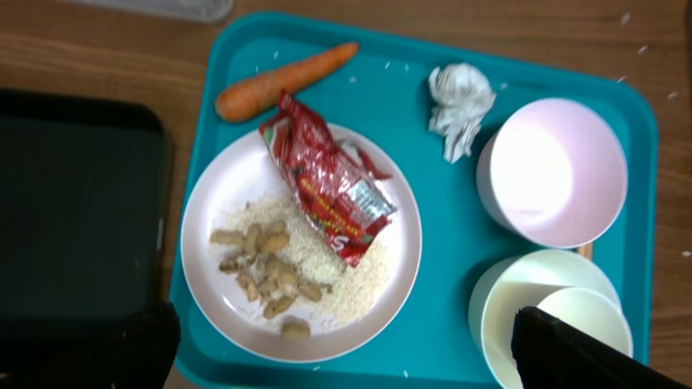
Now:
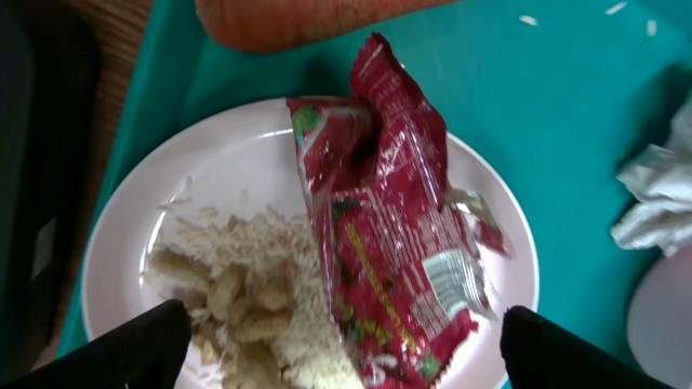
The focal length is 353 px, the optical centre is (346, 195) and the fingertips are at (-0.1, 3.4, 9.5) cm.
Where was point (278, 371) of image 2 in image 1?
[290, 269]
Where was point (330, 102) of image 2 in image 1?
[274, 120]
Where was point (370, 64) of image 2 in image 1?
[284, 101]
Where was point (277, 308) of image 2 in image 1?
[279, 231]
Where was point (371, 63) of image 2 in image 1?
[284, 100]
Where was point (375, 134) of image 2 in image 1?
[295, 128]
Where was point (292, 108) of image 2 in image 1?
[261, 131]
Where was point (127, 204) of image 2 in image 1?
[195, 208]
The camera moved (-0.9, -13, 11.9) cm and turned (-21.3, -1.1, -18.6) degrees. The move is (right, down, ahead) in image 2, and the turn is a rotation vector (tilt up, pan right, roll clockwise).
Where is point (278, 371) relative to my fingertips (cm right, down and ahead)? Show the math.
In image 1: (290, 269)
Lens distortion: small
Corrected for the turn = (290, 269) rotated by (21.3, 1.1, 18.6) degrees = (298, 118)
Disparity in y = 118 - 371 = -253 px
Pixels from centre = 118 - 195 = -77 px
Depth = (focal length * move down - pixels from centre * move ahead) / disparity = (353 * (-13) - (-77) * 11.9) / (-253) = (-4589 - (-916.3)) / (-253) = -3672.7 / (-253) = 14.5 cm
Right of the camera = (x - centre x) * depth / focal length = (278 - 346) * 14.5 / 353 = -2.8 cm
Down from the camera = (y - centre y) * depth / focal length = (371 - 195) * 14.5 / 353 = 7.2 cm
Offset = (right, down, depth) - fingertips = (-2.8, 7.2, 14.5) - (-0.1, 3.4, 9.5) = (-2.7, 3.8, 5.0) cm
Between the fingers? no
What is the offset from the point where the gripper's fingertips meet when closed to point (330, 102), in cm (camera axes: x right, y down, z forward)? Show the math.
In image 1: (274, 120)
Lens distortion: small
Corrected for the turn = (274, 120) rotated by (21.3, 1.1, 18.6) degrees = (325, -57)
Disparity in y = -57 - 102 = -159 px
Pixels from centre = -57 - 195 = -252 px
Depth = (focal length * move down - pixels from centre * move ahead) / disparity = (353 * (-13) - (-252) * 11.9) / (-159) = (-4589 - (-2998.8)) / (-159) = -1590.2 / (-159) = 10.0 cm
Right of the camera = (x - centre x) * depth / focal length = (330 - 346) * 10.0 / 353 = -0.5 cm
Down from the camera = (y - centre y) * depth / focal length = (102 - 195) * 10.0 / 353 = -2.6 cm
Offset = (right, down, depth) - fingertips = (-0.5, -2.6, 10.0) - (-0.1, 3.4, 9.5) = (-0.4, -6.0, 0.5) cm
Between the fingers? no
